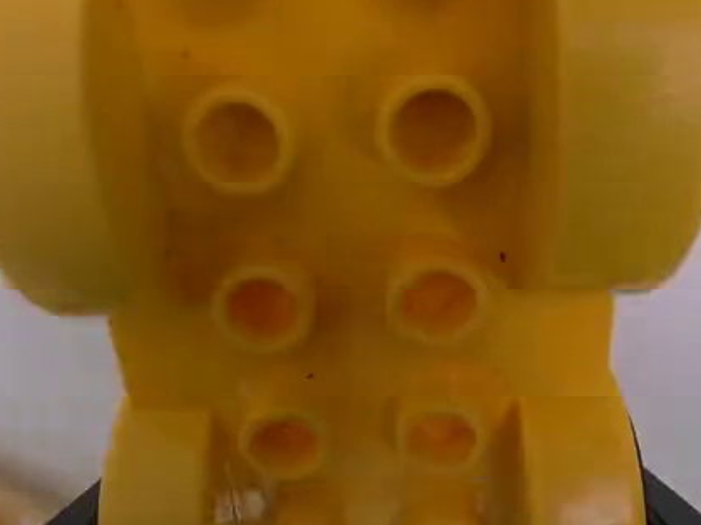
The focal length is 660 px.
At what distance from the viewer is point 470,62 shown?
0.058m

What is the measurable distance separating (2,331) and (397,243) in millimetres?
186

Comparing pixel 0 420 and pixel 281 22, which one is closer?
pixel 281 22

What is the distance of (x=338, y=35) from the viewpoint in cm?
5.8

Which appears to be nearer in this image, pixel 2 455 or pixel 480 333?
pixel 480 333

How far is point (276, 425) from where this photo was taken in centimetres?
7.6

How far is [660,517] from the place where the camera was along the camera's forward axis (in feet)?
0.227

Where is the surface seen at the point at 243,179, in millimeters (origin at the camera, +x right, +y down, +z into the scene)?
(-10, -8, 61)

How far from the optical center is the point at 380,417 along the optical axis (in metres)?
0.075

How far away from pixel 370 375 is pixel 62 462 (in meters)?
0.182

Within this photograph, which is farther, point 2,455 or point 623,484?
point 2,455

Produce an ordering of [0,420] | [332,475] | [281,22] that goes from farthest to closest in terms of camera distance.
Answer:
1. [0,420]
2. [332,475]
3. [281,22]

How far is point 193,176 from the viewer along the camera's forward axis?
0.063 metres

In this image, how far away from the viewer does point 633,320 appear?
0.619ft

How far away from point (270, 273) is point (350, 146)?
15 millimetres

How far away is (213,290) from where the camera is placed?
2.72 inches

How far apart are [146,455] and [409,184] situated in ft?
0.136

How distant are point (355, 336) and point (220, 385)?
1.7 cm

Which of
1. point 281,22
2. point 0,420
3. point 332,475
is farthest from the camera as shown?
point 0,420

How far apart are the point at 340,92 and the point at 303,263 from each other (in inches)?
0.70

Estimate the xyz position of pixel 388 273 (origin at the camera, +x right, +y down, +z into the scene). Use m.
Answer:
(0.004, 0.001, 0.066)

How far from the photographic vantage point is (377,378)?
73 mm

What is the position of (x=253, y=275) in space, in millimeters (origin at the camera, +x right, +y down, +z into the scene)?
(-10, 1, 66)
